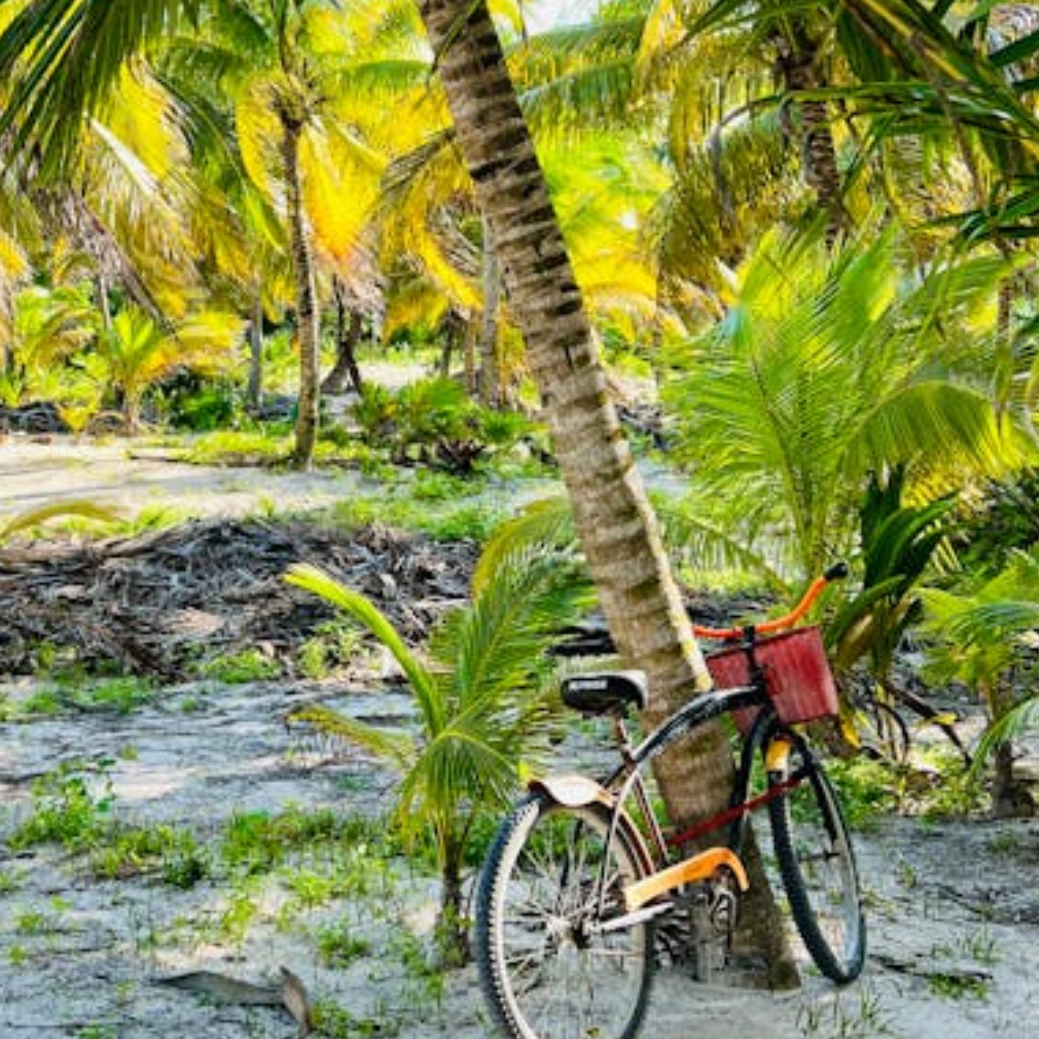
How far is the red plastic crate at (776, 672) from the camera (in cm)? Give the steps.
Edges: (714, 686), (829, 661)
Physical span ≈ 29.8 cm
Span in the image = √((829 − 714)² + (686 − 661)²) = 118 px
Focal length ≈ 1650 px
Distance = focal length × physical span ÷ span in the image = 1650 × 29.8 ÷ 118 = 416.7 cm
